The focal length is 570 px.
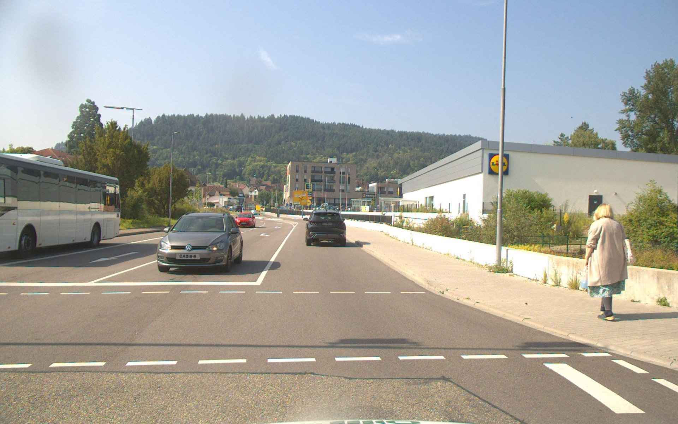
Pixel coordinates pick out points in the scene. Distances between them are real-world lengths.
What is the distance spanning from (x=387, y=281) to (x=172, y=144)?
41727 millimetres

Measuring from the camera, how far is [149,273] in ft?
46.0

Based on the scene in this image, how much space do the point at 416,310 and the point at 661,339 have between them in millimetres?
3441

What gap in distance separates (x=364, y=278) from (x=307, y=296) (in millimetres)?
3079

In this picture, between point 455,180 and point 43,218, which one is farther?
point 455,180

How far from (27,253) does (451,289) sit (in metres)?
13.5

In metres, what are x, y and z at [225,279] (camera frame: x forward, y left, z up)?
(12.78, 2.66, -1.52)

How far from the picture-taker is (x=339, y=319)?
8.15m

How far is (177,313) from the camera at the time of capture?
8573 mm

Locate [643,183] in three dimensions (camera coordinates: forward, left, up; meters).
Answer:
(56.10, -29.46, 2.35)

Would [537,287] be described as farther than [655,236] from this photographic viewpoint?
No

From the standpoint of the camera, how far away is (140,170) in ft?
158

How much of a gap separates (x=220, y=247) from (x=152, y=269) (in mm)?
2194

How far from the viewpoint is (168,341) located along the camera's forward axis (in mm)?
6744

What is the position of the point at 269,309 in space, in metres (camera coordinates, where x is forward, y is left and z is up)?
(8.90, 1.17, -1.51)

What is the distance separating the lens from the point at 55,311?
874cm

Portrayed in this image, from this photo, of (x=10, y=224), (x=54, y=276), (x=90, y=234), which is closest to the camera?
(x=54, y=276)

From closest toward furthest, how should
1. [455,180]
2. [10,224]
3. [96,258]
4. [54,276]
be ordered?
[54,276] → [10,224] → [96,258] → [455,180]

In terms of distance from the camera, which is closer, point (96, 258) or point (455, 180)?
point (96, 258)

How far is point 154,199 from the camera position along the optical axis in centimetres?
5971

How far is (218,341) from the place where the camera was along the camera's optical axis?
6.72 m

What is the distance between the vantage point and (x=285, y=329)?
7453mm

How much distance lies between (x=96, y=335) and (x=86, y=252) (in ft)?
50.1
